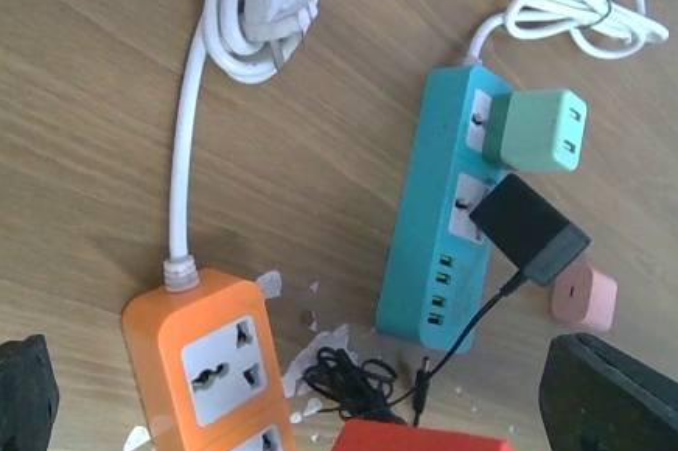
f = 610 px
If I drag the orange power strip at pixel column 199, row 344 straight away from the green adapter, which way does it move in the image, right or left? Left.
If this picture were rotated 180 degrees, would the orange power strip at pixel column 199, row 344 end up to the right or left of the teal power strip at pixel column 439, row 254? Right.
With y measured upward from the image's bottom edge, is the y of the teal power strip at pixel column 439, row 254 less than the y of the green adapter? Yes.
